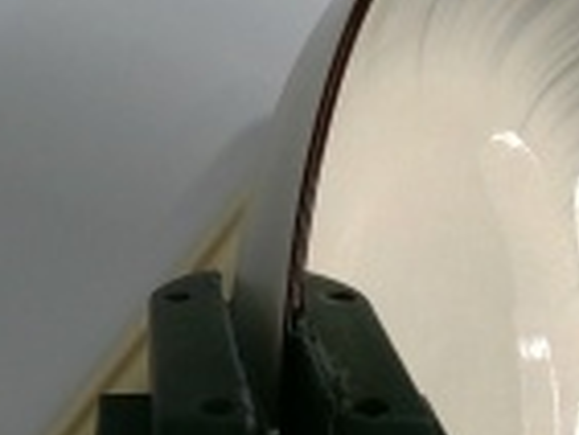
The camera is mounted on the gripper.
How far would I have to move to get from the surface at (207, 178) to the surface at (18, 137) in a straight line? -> about 5.4cm
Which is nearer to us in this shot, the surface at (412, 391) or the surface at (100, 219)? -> the surface at (412, 391)
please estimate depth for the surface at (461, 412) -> about 20.8cm
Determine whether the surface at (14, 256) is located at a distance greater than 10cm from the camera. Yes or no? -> yes
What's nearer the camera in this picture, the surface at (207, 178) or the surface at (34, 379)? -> the surface at (34, 379)
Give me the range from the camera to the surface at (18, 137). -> about 21.5cm
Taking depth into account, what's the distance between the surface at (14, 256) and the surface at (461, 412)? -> about 10.9cm
